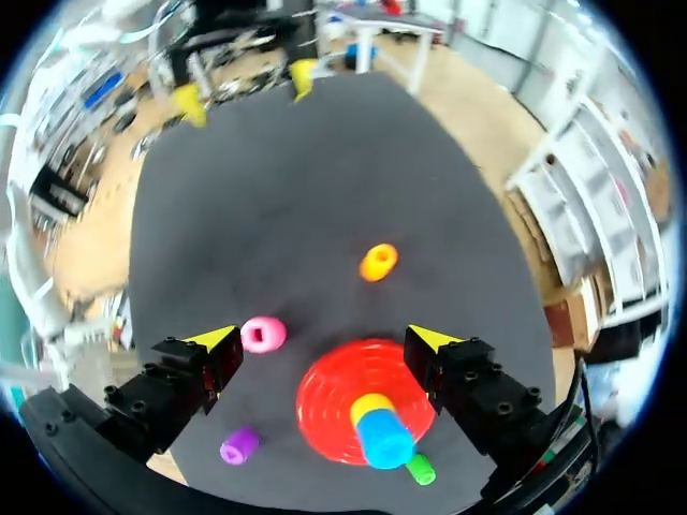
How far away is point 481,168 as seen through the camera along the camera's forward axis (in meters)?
1.22

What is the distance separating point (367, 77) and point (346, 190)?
1.206 ft

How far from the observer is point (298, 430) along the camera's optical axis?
21.8cm

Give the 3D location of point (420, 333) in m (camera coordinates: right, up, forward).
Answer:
(0.046, -0.043, 0.106)

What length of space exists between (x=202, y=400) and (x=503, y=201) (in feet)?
5.38

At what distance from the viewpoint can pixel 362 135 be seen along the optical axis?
1.202 feet

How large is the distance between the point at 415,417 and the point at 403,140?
1.417ft

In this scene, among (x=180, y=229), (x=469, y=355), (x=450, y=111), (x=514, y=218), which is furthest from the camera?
(x=450, y=111)

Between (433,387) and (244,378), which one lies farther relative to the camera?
(244,378)

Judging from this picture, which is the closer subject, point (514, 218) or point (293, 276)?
point (293, 276)

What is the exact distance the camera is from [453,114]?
141.3 cm

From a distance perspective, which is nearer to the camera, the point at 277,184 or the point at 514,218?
the point at 277,184

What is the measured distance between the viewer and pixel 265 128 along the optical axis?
38.3 centimetres

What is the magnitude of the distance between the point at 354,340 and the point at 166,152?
54.0 centimetres

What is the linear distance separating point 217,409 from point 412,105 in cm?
65.4

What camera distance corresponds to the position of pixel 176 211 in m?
0.33

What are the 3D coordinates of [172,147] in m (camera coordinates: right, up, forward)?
(-0.366, 0.239, 0.389)

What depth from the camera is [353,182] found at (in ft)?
1.09

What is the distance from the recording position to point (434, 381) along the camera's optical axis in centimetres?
8.4

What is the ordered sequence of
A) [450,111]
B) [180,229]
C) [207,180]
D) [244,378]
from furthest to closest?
[450,111]
[207,180]
[180,229]
[244,378]

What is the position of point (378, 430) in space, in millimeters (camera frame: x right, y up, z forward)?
(38, -144, 136)

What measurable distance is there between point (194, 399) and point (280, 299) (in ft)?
0.71

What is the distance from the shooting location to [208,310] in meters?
0.27
